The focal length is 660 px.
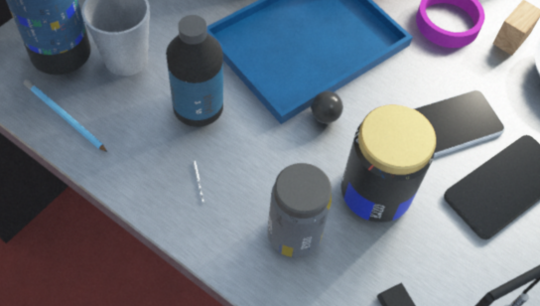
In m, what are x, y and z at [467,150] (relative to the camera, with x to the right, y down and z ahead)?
(0.243, -0.003, 0.808)

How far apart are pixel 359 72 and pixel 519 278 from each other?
1.312 feet

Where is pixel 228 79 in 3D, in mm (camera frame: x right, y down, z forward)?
(-53, -93, 846)

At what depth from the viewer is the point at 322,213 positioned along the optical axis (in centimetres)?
65.1

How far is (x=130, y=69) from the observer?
0.829 meters

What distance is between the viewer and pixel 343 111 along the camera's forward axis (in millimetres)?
829

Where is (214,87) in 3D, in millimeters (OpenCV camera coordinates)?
(-63, -74, 755)

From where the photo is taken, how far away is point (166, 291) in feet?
4.807

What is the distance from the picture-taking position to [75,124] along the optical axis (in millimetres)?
792

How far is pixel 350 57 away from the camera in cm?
87.2

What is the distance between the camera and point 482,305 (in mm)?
518

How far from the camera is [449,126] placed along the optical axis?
81.5 cm

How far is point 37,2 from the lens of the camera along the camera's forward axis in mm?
728
